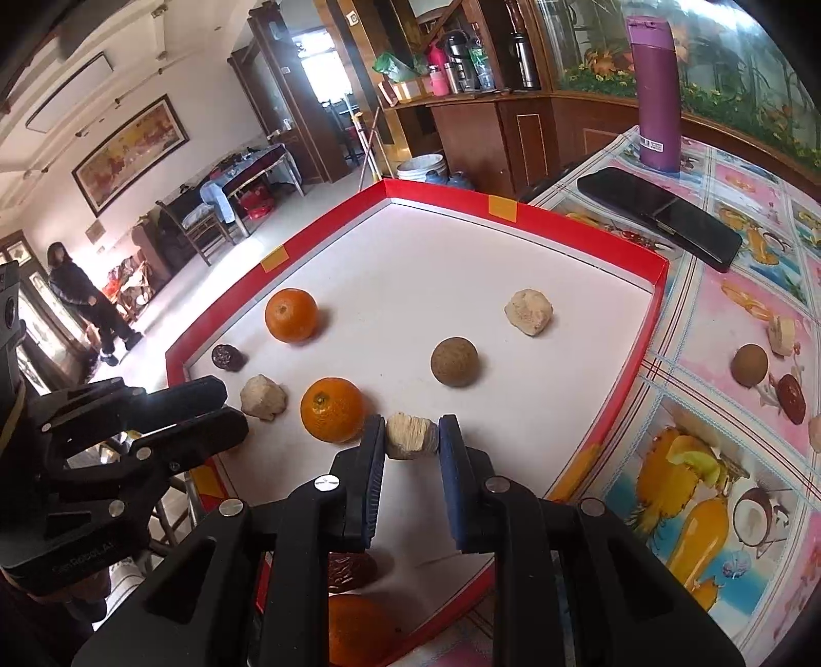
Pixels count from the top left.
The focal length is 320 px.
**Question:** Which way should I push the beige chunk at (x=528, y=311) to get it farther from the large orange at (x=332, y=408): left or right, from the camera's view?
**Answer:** Right

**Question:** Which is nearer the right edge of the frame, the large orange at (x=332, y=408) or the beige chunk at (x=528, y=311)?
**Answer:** The beige chunk

